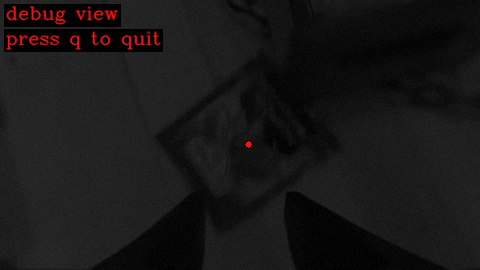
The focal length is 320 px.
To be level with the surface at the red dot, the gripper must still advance 6.0 centimeters.
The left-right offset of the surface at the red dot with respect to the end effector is 0.7 centimeters to the right.
